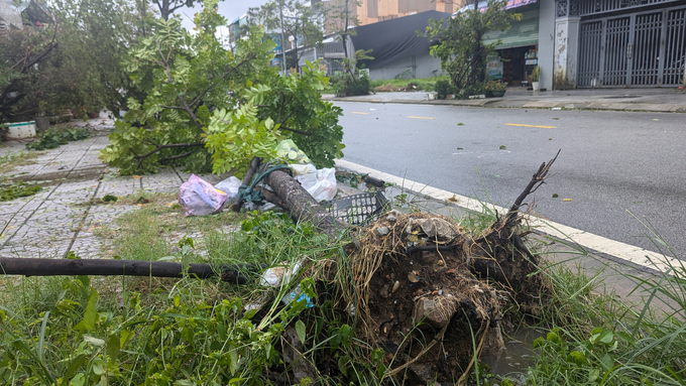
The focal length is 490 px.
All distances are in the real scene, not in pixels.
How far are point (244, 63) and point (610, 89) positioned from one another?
50.8 ft

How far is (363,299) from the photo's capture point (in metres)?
2.02

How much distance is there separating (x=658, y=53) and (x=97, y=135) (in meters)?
17.8

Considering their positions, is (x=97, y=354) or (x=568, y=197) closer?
(x=97, y=354)

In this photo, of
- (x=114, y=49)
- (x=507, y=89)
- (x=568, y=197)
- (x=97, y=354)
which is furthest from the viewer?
(x=507, y=89)

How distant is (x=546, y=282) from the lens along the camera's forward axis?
2.35 meters

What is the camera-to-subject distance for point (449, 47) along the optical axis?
1870 centimetres

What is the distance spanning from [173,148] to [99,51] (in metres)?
5.09

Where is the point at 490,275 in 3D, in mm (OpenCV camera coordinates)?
(688, 385, 2281)

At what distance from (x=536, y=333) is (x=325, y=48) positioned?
140ft

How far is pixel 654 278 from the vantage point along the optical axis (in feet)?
9.04

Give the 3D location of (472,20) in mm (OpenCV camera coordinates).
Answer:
(4664, -6207, 17625)

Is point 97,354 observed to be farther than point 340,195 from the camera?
No

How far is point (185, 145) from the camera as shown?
6355 millimetres

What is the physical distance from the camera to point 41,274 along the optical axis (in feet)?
6.36

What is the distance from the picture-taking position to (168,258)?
272 cm

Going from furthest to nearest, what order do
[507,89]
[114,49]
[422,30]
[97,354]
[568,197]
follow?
[422,30] > [507,89] > [114,49] > [568,197] > [97,354]

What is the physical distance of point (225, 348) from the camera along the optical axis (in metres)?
1.89

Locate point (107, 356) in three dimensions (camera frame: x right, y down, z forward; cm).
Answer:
(-84, 58, 174)

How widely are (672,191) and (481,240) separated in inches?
129

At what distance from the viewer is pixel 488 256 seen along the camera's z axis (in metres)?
2.30

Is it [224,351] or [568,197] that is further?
[568,197]

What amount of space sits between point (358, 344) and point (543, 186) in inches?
151
